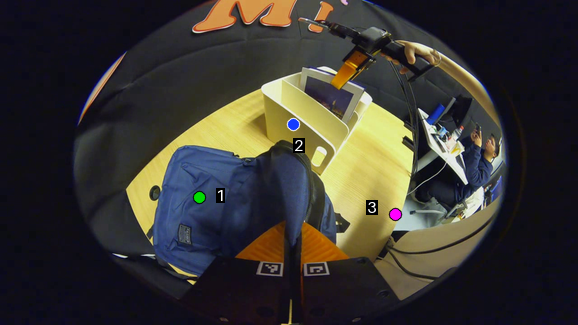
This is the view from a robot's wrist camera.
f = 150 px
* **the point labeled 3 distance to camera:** 0.35 meters.
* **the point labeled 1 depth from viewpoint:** 0.26 meters.
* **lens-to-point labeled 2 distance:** 0.31 meters.
